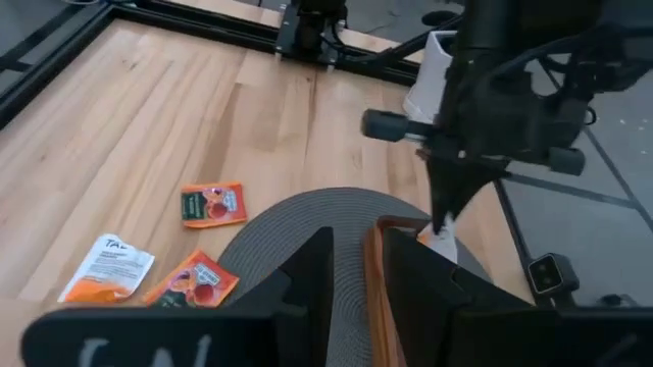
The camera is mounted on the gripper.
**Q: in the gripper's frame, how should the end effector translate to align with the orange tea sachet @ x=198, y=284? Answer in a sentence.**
Aligning the claw with the orange tea sachet @ x=198, y=284 in the gripper's frame takes 0.149 m left and 0.161 m down.

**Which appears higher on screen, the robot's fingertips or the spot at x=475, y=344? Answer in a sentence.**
In the shot, the robot's fingertips appear higher than the spot at x=475, y=344.

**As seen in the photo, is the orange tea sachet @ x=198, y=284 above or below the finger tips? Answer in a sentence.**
In the photo, the orange tea sachet @ x=198, y=284 is below the finger tips.

